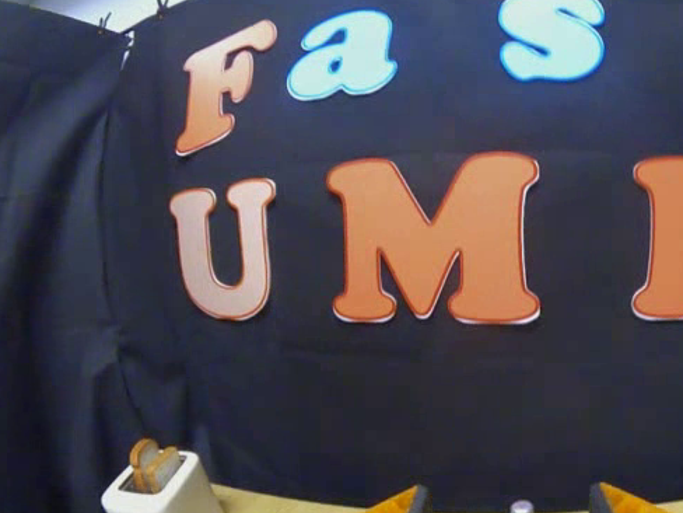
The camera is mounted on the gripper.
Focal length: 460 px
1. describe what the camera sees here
A black curtain carries big cut-out letters in orange, pale pink and light blue, and below it a white toaster with bread sits on a light wood surface, with orange and black gripper tips at the bottom edge.
2. Camera-to-white toaster at (163, 512) range? Answer in a sentence.
It's 0.526 metres away.
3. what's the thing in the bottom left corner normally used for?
It's a toaster, normally used for browning slices of bread.
4. Between the point at (304, 485) and the point at (469, 23), what's closest to the camera? Answer in a sentence.
The point at (469, 23) is the nearer one.
5. Verify: the point at (420, 393) has smaller depth from the camera than the point at (237, 335). Answer yes or no.
Yes.
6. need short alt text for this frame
Wrist camera view of large orange and blue letters on a dark cloth backdrop, with a toaster at the lower left.
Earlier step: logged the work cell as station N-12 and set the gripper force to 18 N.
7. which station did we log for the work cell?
The work cell was logged as station N-12.
